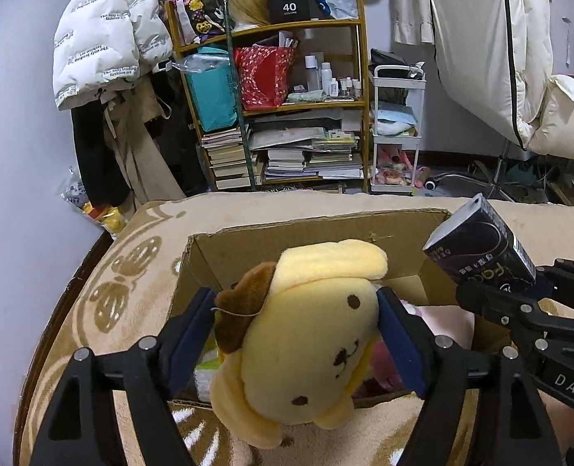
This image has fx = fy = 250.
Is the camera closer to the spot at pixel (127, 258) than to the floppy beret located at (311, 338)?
No
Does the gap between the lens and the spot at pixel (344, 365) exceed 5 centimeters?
Yes
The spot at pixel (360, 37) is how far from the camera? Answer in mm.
658 millimeters
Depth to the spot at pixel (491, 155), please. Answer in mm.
1089 millimeters
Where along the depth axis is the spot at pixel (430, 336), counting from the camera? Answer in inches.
2.9 inches
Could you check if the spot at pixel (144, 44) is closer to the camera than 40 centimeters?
No
